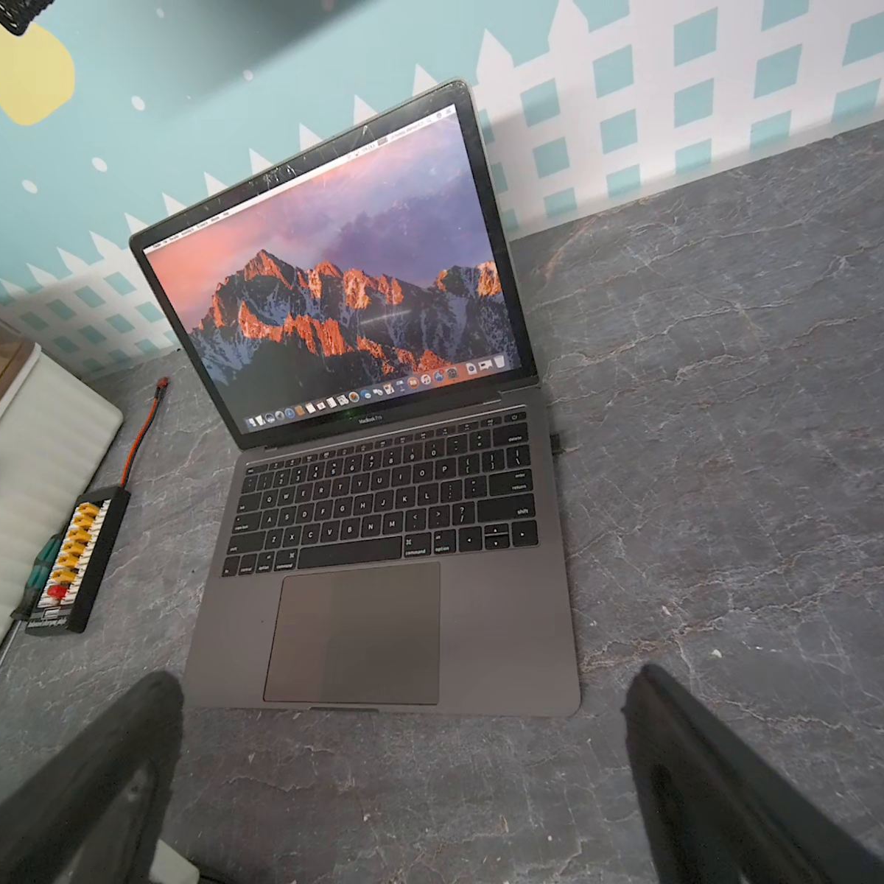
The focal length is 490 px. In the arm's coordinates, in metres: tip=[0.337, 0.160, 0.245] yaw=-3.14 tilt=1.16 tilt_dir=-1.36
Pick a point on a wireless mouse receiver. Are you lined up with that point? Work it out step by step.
Wireless mouse receiver: pixel (558, 443)
Going straight down, the gripper lands at: (589, 787)
Gap right in the image: about 0.019 m, ignoring height (the point only appears left of the landing spot because of the viewpoint)
Gap up in the image: about 0.196 m
Image right, in the arm's axes = (cos(yaw), sin(yaw)) = (cos(-3.14), sin(-3.14)) = (-1.000, -0.002)
Image up, in the arm's axes = (-sin(yaw), cos(yaw)) = (0.002, -1.000)
Move = gap right * image right + gap up * image up = 0.019 * (-1.000, -0.002) + 0.196 * (0.002, -1.000) = (-0.019, -0.196) m
Target = tip + move = (0.337, 0.160) + (-0.019, -0.196) = (0.318, -0.036) m
Distance to move = sqrt((-0.019)^2 + (-0.196)^2) = 0.197 m
Lined up (within 0.02 m)? 0.197 >= 0.02, so no
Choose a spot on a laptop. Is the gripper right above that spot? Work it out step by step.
Laptop: pixel (510, 636)
Going straight down, the gripper lands at: (589, 787)
Gap right in the image: about -0.031 m
Gap up in the image: about 0.073 m
Image right, in the arm's axes = (cos(yaw), sin(yaw)) = (cos(-3.14), sin(-3.14)) = (-1.000, -0.002)
Image up, in the arm's axes = (-sin(yaw), cos(yaw)) = (0.002, -1.000)
Move = gap right * image right + gap up * image up = -0.031 * (-1.000, -0.002) + 0.073 * (0.002, -1.000) = (0.031, -0.073) m
Target = tip + move = (0.337, 0.160) + (0.031, -0.073) = (0.368, 0.087) m
Distance to move = sqrt(0.031^2 + (-0.073)^2) = 0.079 m
Lined up (within 0.02 m)? 0.079 >= 0.02, so no
